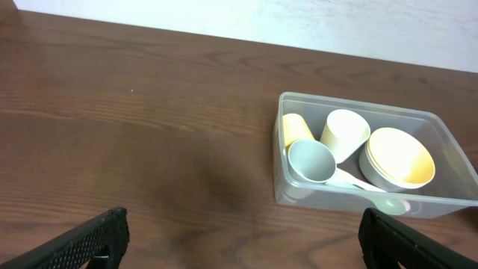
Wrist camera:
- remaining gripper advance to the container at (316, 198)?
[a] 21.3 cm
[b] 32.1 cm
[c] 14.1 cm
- a
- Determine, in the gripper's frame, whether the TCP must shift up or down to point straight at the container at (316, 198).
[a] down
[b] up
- a
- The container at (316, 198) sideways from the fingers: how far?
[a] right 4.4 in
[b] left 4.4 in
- a
